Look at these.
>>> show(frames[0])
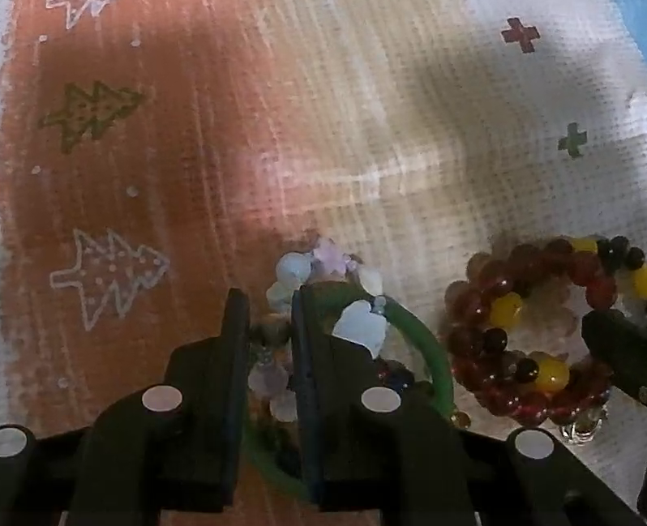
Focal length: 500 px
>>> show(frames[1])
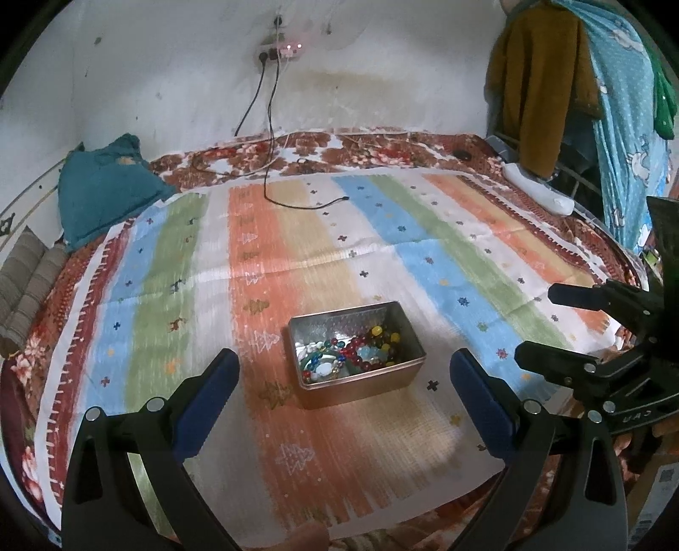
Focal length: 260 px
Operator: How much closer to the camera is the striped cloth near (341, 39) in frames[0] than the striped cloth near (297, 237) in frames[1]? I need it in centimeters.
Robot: 34.1 cm.
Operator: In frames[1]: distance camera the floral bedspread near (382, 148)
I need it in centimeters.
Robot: Roughly 98.0 cm.
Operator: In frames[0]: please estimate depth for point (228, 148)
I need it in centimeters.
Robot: Roughly 17.5 cm.
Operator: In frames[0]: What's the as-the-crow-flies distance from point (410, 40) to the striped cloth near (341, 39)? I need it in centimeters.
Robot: Roughly 3.0 cm.
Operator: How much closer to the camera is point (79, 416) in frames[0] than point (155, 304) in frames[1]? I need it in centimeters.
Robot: 22.0 cm.
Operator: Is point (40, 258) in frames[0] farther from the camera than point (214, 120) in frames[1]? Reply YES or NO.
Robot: NO.
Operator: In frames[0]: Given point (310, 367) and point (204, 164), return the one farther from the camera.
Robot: Point (204, 164).
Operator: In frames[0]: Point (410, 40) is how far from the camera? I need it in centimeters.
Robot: Roughly 19.6 cm.
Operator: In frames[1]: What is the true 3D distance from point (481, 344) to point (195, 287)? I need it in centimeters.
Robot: Roughly 48.4 cm.
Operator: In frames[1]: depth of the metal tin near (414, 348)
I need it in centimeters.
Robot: Roughly 29.3 cm.
